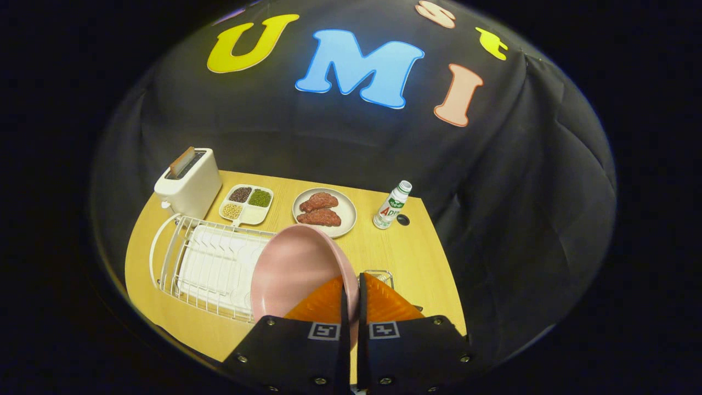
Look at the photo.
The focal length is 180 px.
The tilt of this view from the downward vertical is 47 degrees.
